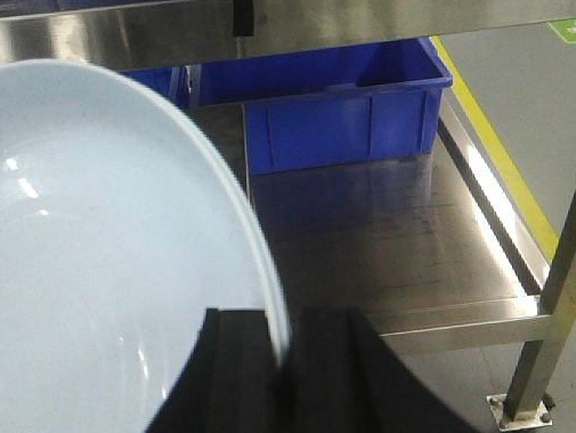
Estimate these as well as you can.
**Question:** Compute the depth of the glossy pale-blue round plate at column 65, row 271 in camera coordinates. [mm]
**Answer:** 190mm

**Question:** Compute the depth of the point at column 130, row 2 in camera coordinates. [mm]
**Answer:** 463mm

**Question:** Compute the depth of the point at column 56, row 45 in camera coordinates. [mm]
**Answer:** 470mm

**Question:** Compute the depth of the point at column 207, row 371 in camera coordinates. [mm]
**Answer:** 97mm

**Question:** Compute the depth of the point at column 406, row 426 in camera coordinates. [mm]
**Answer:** 78mm

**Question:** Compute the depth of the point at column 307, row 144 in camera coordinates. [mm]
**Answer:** 1077mm

